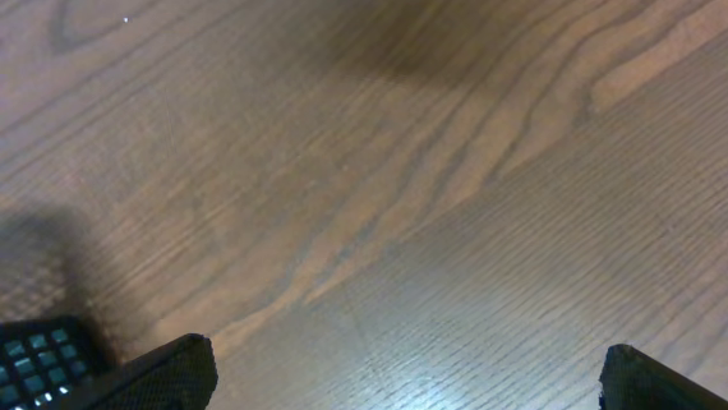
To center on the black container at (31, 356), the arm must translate left.
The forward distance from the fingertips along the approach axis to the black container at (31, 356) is 12.4 cm.
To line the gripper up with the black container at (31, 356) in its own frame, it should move 23.3 cm to the left and 11.2 cm down.
